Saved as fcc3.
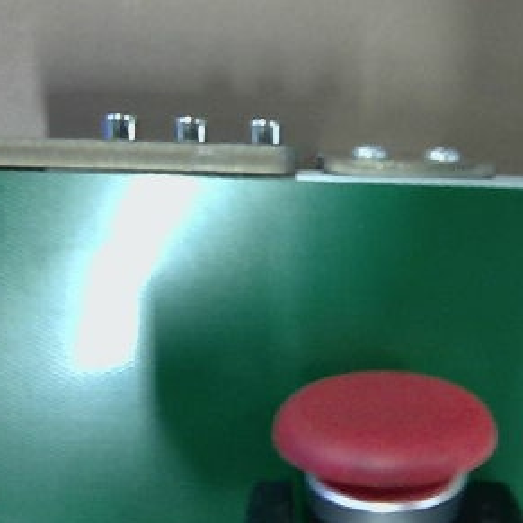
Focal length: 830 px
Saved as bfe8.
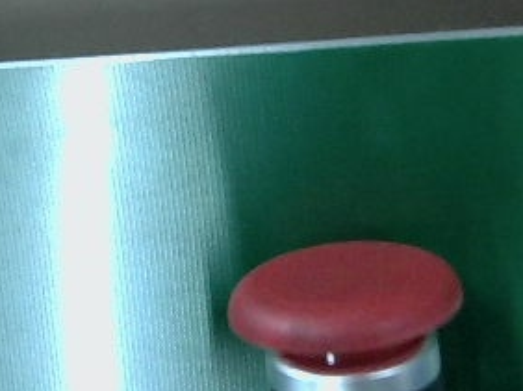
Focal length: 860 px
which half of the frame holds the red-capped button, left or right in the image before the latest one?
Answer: right
